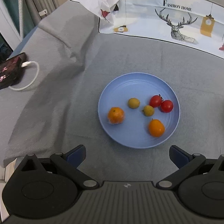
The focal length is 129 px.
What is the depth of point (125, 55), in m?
0.385
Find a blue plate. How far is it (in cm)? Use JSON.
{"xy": [115, 137], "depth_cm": 27.3}
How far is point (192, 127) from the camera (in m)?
0.298
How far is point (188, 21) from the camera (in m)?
0.406
